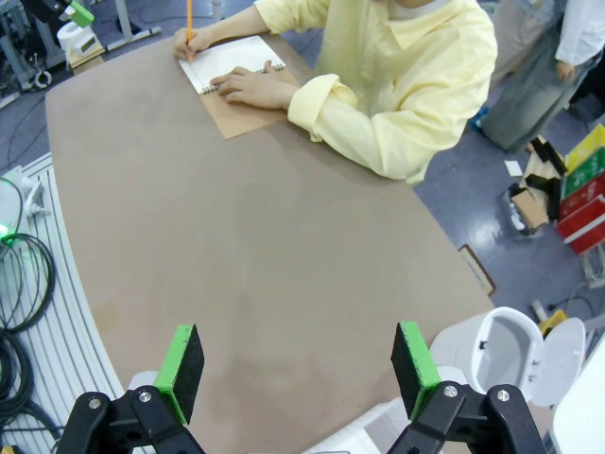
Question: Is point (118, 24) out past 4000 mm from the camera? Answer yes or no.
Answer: no

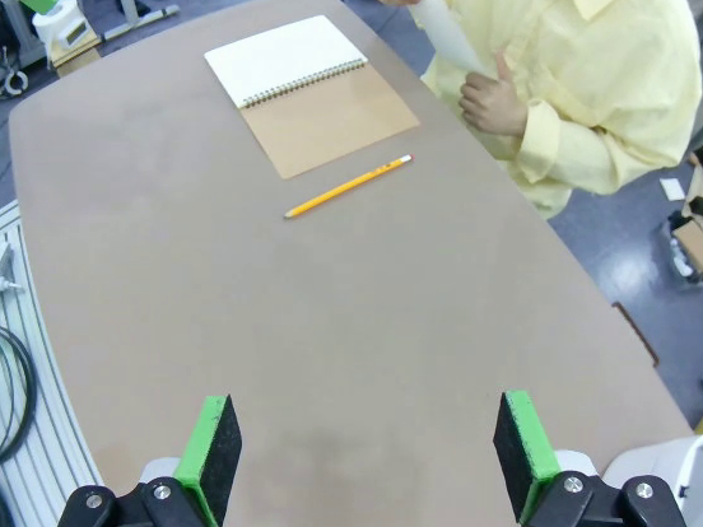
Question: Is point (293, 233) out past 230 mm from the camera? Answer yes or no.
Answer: yes

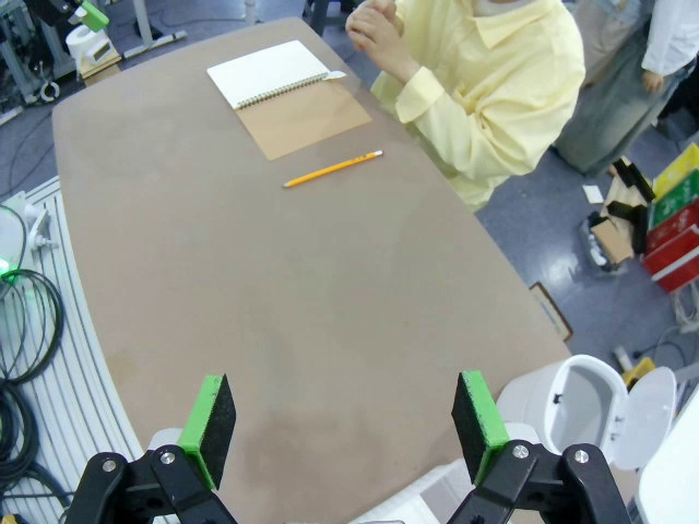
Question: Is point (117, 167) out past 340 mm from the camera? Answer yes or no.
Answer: yes

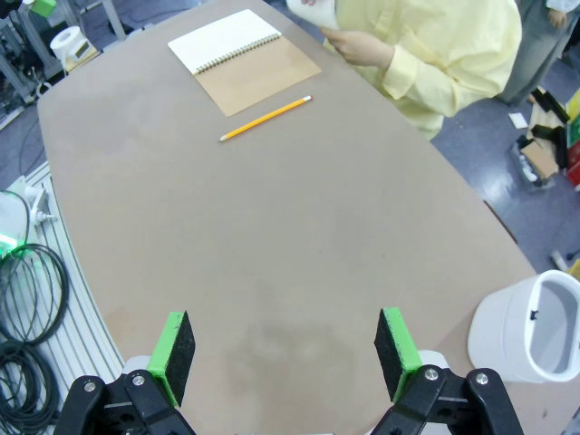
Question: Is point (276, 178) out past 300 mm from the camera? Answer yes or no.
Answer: yes

